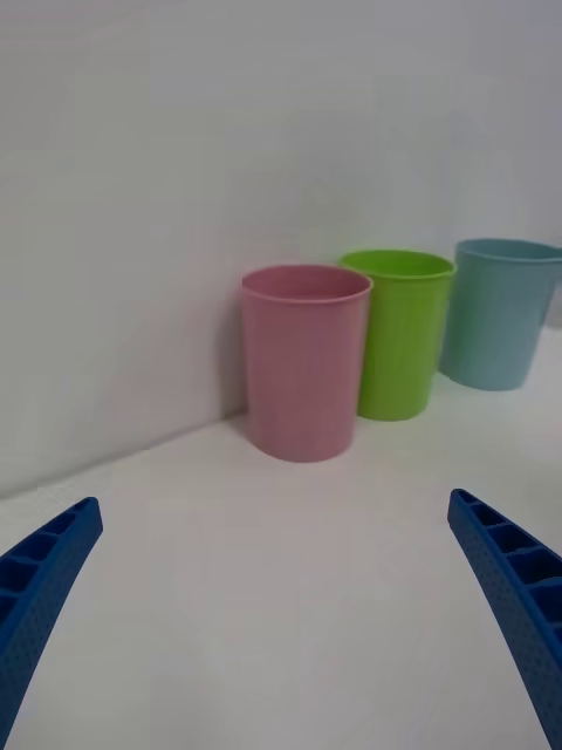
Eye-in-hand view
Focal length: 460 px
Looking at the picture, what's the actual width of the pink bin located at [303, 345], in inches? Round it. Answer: ~6 inches
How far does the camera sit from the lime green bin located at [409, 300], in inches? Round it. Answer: ~24 inches
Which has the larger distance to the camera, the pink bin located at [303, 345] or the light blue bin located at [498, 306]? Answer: the light blue bin
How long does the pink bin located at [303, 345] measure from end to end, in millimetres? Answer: ~269 millimetres
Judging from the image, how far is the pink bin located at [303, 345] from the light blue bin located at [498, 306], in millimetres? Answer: ~371 millimetres
